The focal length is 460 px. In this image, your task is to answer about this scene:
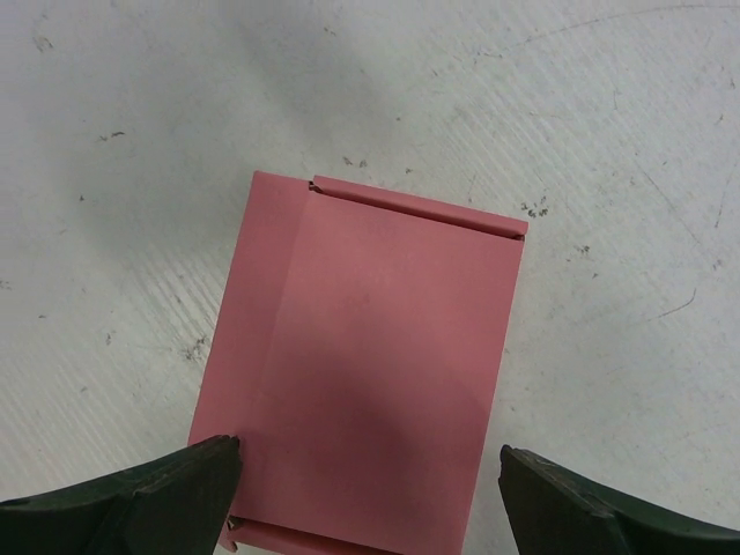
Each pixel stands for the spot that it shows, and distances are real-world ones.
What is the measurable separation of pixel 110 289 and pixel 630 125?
0.745 ft

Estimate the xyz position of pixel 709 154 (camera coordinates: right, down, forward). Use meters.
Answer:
(0.146, -0.052, 0.192)

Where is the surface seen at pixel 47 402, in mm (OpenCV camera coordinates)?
(-126, 50, 178)

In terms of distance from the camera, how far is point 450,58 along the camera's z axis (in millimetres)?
193

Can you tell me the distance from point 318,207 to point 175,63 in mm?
97

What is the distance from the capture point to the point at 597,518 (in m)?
0.085

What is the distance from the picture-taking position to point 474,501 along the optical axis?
178 mm

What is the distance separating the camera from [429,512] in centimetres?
14.9

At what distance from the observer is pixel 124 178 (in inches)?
7.30

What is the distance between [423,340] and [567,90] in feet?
0.417

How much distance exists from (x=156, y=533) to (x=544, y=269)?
0.522ft

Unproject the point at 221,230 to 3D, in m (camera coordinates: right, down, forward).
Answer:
(-0.059, -0.018, 0.185)

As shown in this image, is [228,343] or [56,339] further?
[56,339]

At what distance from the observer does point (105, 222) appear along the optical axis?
18.4 cm

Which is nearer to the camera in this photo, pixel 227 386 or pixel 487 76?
pixel 227 386

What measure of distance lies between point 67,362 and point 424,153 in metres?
0.167

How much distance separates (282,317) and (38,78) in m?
0.149

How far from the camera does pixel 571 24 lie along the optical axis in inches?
7.69

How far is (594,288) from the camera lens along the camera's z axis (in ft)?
0.611

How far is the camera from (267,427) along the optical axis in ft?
0.493

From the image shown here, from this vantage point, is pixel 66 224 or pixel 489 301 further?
pixel 66 224
